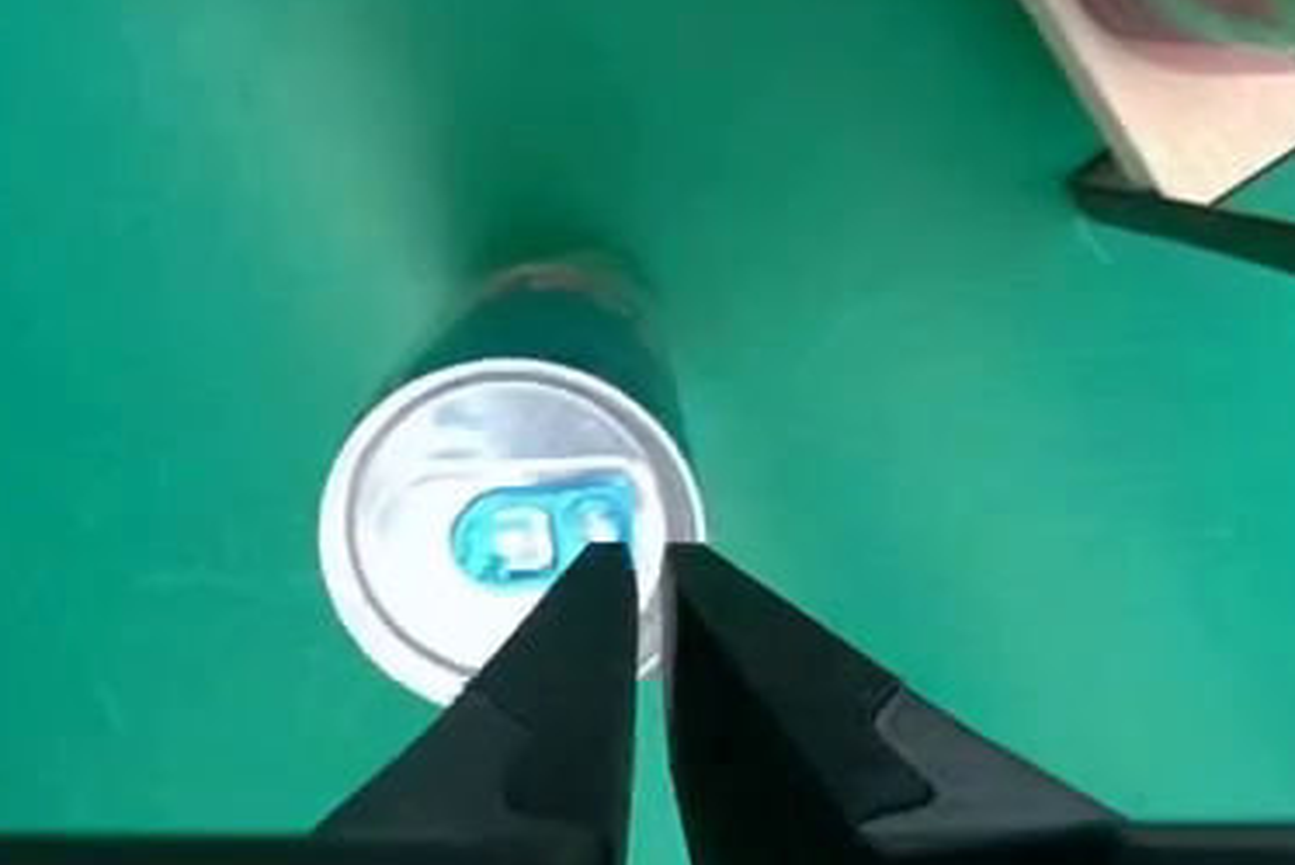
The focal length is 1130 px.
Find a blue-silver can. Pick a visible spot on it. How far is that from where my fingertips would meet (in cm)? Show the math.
Where the fingertips would meet: at (668, 599), depth ≈ 10.9 cm
Blue-silver can: at (515, 456), depth ≈ 15.1 cm
Forward = object depth − fingertip depth = 15.1 − 10.9 = 4.2 cm
Right of the fingertips ≈ -1.6 cm
Down from the fingertips ≈ -1.2 cm
Distance = √(forward² + right² + down²) = √(4.2² + (-1.6)² + (-1.2)²) = 4.7 cm
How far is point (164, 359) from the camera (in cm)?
28.9
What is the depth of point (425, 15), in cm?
26.5
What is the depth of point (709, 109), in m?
0.268
